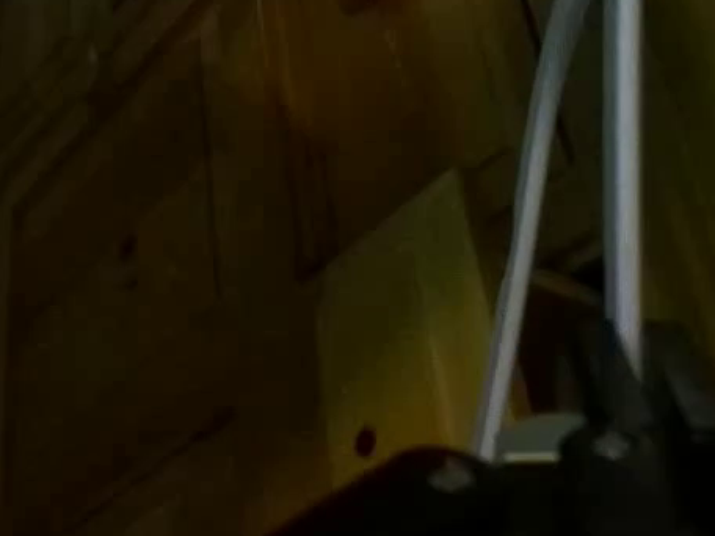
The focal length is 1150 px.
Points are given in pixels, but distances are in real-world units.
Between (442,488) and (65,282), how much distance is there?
81.5cm

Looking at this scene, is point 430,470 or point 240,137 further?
point 240,137

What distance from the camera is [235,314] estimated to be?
68.8 centimetres

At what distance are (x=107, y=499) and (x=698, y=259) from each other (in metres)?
0.496

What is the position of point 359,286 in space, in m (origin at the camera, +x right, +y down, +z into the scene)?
(0.001, 0.007, 0.461)

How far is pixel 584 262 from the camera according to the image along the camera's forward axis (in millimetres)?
491

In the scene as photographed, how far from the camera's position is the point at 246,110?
73.8 cm

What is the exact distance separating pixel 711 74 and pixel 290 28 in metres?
0.369

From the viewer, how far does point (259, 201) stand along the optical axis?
699 millimetres

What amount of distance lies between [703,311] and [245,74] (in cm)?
45.0

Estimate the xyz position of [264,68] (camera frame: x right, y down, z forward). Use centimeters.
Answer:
(-5.8, -12.6, 72.4)

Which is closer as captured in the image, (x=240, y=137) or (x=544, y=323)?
(x=544, y=323)

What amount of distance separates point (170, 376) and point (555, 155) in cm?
32.5

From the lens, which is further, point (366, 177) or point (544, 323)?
point (366, 177)

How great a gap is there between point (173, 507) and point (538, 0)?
35.0 centimetres

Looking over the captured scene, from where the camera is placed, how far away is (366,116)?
24.68 inches

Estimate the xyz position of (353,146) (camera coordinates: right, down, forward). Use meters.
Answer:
(-0.002, -0.067, 0.631)

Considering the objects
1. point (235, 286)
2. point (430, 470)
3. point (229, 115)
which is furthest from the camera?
point (229, 115)

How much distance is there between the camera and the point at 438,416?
1.328 feet

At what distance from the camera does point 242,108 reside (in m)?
0.746

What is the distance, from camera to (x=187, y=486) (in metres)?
0.674

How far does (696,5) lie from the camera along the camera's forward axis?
1.323ft

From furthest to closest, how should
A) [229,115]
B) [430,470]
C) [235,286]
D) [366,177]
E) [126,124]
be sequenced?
[126,124] > [229,115] > [235,286] > [366,177] > [430,470]
